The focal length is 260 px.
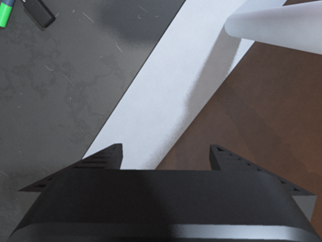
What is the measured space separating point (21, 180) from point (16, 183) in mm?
14

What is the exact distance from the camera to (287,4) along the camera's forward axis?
101.5 centimetres

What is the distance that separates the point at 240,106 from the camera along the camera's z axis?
0.859 m

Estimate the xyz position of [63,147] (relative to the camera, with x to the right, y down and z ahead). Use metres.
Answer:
(-0.174, 0.047, 0.470)

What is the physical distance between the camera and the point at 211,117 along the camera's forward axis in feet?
3.410

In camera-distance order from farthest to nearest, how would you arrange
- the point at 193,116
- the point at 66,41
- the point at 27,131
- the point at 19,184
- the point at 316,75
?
the point at 193,116, the point at 316,75, the point at 19,184, the point at 27,131, the point at 66,41

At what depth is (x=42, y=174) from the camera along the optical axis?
49.1cm

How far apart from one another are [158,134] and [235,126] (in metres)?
0.522

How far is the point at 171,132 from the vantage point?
126.2cm

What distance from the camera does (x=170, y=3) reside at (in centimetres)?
38.4

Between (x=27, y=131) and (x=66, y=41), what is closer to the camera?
(x=66, y=41)

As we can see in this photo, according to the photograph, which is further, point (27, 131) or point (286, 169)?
point (286, 169)

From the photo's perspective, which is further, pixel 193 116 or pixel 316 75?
pixel 193 116

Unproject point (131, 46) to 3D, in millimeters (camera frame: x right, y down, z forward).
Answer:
(-46, -115, 406)

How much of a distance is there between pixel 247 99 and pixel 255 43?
361 mm

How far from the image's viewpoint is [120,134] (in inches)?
50.12

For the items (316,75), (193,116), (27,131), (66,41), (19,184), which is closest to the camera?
(66,41)

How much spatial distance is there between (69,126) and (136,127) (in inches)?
31.68

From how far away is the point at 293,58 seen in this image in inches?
28.68

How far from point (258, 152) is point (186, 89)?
0.619 metres

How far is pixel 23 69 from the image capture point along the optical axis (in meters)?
0.424

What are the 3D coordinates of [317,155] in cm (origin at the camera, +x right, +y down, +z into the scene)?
(27.3, 6.0, 45.8)

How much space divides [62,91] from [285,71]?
590mm
